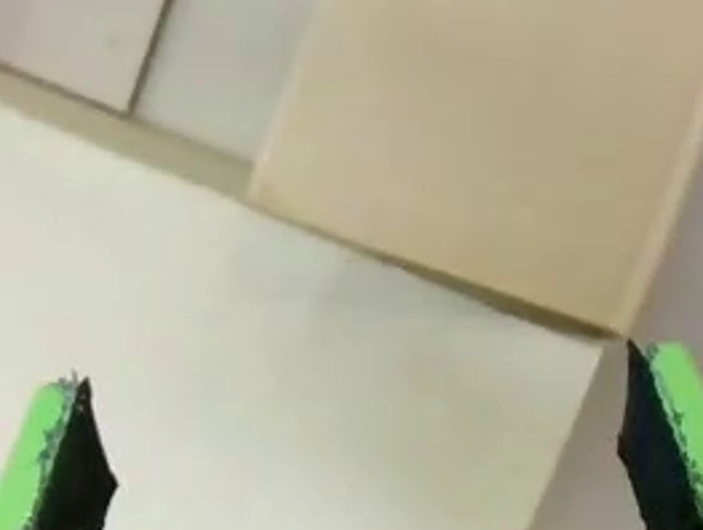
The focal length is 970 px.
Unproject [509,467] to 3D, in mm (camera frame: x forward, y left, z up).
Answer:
(295, -48, -63)

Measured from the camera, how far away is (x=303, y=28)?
41.0 cm

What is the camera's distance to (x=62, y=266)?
0.33 metres

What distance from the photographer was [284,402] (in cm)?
31.5

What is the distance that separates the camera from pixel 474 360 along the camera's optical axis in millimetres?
298

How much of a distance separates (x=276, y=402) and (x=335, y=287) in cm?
4.3

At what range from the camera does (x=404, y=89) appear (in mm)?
266

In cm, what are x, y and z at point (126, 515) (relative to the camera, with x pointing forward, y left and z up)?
(33.0, 7.7, -8.8)

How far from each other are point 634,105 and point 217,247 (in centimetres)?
13.8

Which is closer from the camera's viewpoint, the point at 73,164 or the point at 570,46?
the point at 570,46

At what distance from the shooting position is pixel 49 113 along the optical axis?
35.7 cm

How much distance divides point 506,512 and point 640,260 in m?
0.09

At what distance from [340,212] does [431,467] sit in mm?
88

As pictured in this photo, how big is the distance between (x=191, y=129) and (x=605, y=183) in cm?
21.0

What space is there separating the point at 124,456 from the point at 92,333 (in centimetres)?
4.4

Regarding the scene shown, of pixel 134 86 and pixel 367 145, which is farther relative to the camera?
pixel 134 86

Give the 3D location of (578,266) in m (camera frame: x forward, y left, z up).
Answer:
(0.281, -0.066, -0.001)

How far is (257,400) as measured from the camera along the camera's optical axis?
12.46 inches

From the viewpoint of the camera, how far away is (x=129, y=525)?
33.0cm

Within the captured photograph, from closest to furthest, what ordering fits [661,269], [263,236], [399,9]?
[399,9]
[263,236]
[661,269]

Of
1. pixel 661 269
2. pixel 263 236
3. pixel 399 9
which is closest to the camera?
pixel 399 9

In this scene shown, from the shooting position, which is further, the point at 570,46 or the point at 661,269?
the point at 661,269

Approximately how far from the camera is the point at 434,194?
10.73 inches
